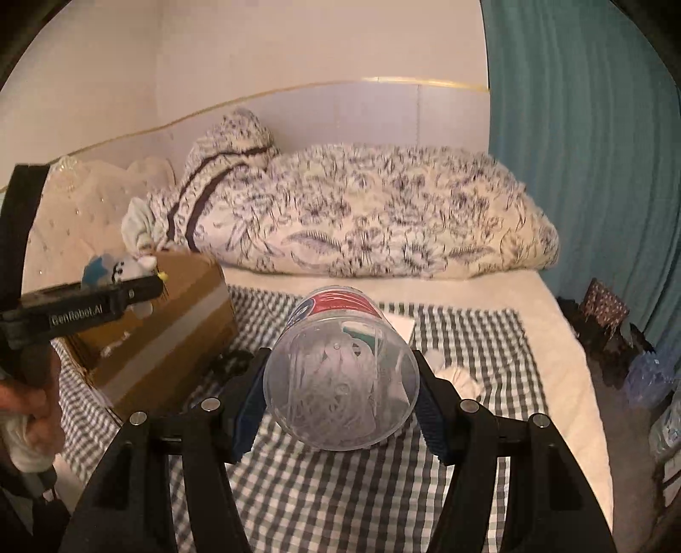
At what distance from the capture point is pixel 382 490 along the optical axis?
222mm

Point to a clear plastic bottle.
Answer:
(340, 382)

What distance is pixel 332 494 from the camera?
223 mm

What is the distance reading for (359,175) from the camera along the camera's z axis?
715 mm

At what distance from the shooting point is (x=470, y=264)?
54.4cm

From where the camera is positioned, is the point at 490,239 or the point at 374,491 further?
the point at 490,239

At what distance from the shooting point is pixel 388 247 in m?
0.556

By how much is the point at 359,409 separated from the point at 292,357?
0.104 ft

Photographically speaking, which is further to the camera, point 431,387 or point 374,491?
point 374,491

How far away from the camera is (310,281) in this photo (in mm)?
602

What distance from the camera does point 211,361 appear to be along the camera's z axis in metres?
0.384

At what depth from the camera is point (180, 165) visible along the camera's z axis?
148.0cm

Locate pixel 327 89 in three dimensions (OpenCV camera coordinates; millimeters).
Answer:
(-63, -949, 1015)

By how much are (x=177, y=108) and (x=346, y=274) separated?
1768 mm

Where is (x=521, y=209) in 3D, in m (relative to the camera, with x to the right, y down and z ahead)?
(0.490, -0.208, 0.565)

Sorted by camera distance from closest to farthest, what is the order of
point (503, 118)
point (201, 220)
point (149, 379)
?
point (149, 379)
point (201, 220)
point (503, 118)

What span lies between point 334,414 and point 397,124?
4.115ft

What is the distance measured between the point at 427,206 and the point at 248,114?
96.0 centimetres
